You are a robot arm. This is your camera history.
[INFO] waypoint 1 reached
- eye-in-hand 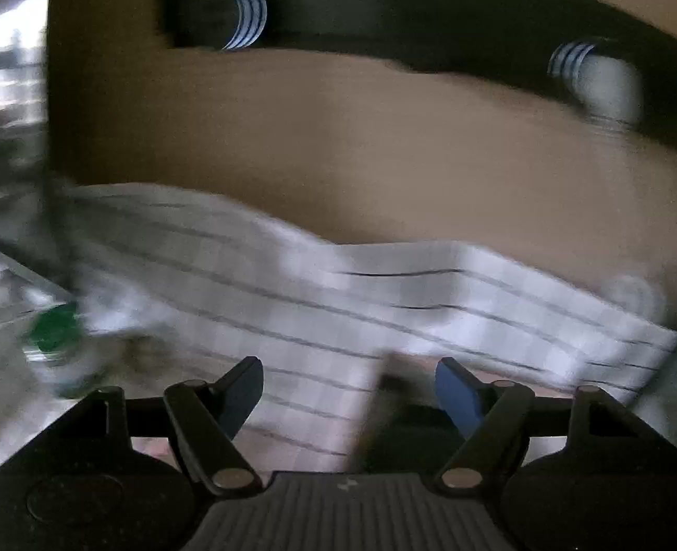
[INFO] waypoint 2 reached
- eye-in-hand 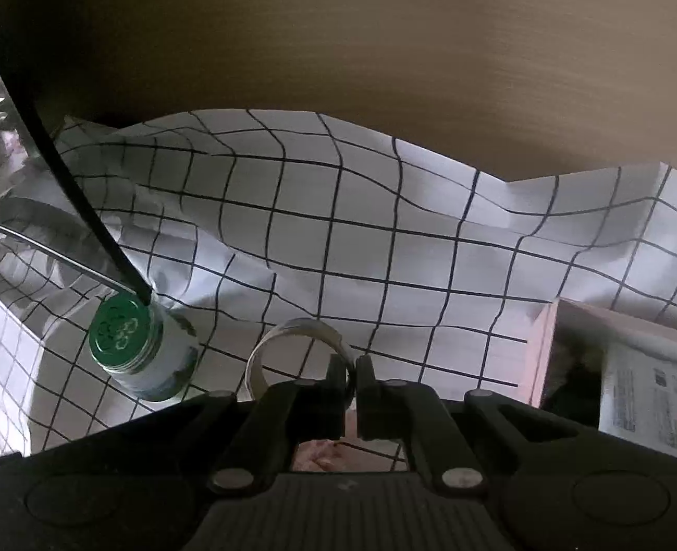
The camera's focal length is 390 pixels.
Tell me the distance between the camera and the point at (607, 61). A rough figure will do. 144 mm.
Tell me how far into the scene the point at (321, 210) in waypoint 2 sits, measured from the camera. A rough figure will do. The camera is 270 mm from the point at (321, 210) in waypoint 2.
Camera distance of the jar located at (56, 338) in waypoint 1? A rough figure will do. 288 mm, roughly.
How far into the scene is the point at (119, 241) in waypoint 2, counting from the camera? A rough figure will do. Close to 331 mm.
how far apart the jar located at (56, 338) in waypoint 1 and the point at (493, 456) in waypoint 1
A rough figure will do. Close to 369 mm.
